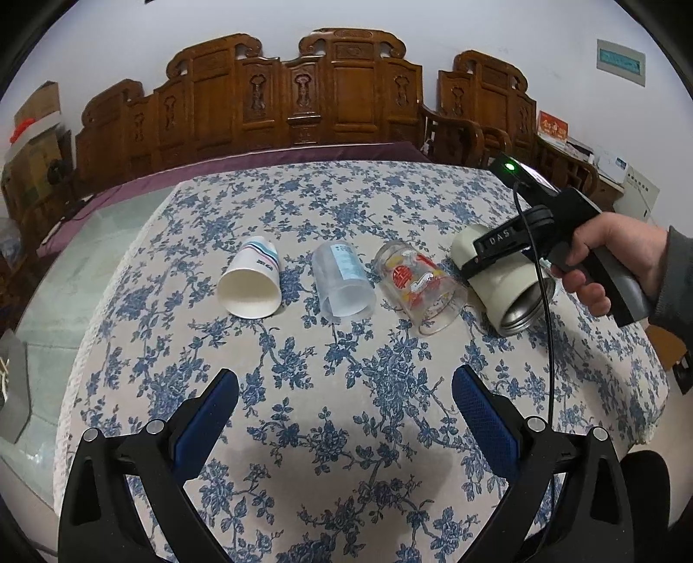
1. Which has the larger depth value, the spot at <403, 264> or the spot at <289, 400>? Answer in a sentence.
Seen from the camera, of the spot at <403, 264> and the spot at <289, 400> the further one is the spot at <403, 264>.
2. Which has the larger depth value, the spot at <425, 338> or the spot at <555, 169>? Answer in a sentence.
Seen from the camera, of the spot at <425, 338> and the spot at <555, 169> the further one is the spot at <555, 169>.
3. Which has the larger depth value, the spot at <270, 390> or the spot at <278, 140>? Answer in a sentence.
Seen from the camera, of the spot at <270, 390> and the spot at <278, 140> the further one is the spot at <278, 140>.
4. i need the depth for the spot at <412, 481>
Tell me briefly.
The depth of the spot at <412, 481> is 17.7cm.
